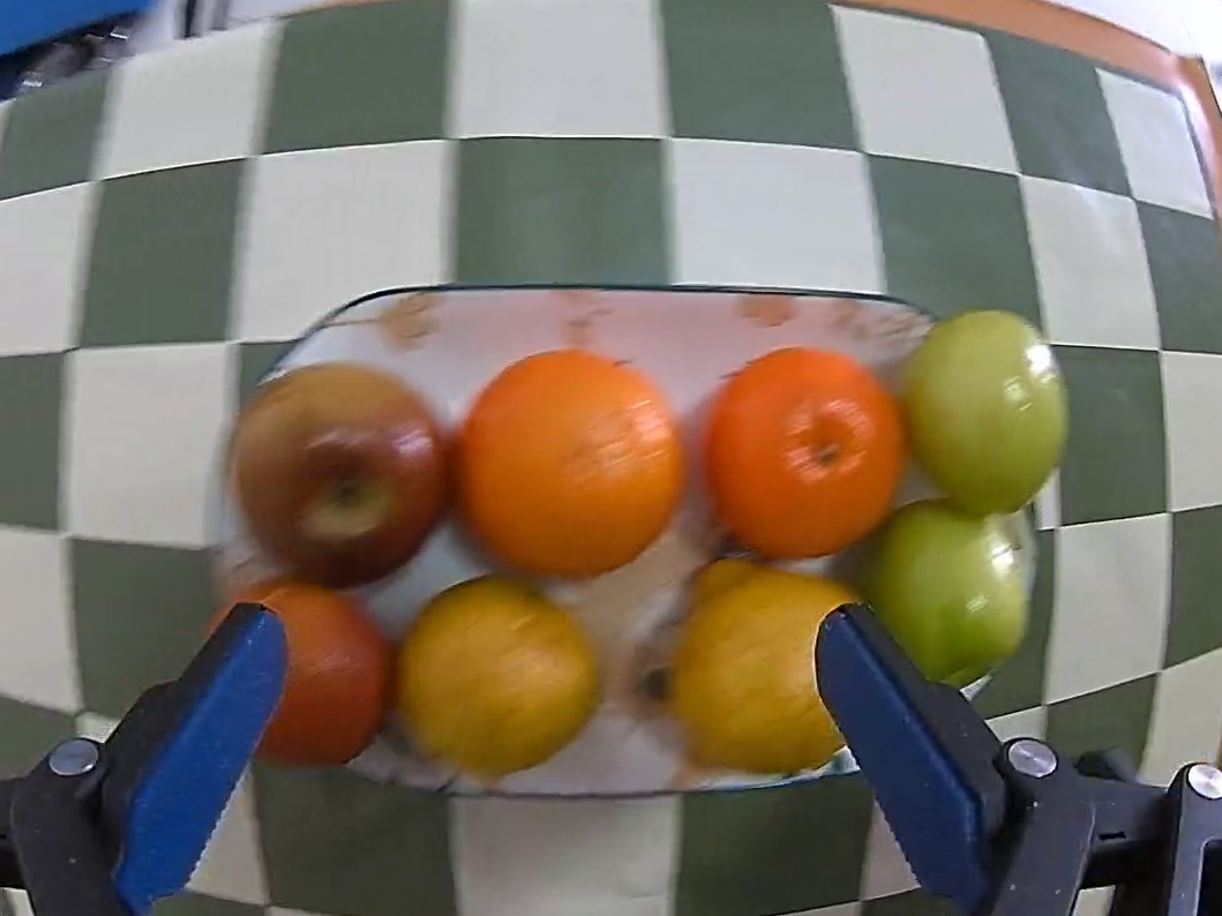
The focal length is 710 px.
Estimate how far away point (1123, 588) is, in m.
0.23
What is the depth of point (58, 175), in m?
0.25
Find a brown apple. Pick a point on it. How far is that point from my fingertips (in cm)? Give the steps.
Where the fingertips would meet: pixel (546, 592), depth ≈ 13.1 cm
Brown apple: pixel (340, 455), depth ≈ 17.1 cm
Forward = object depth - fingertip depth = 17.1 - 13.1 = 4.0 cm
Right of the fingertips ≈ -5.1 cm
Down from the fingertips ≈ -2.3 cm
Distance = √(forward² + right² + down²) = √(4.0² + (-5.1)² + (-2.3)²) = 6.9 cm
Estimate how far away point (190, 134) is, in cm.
25.2
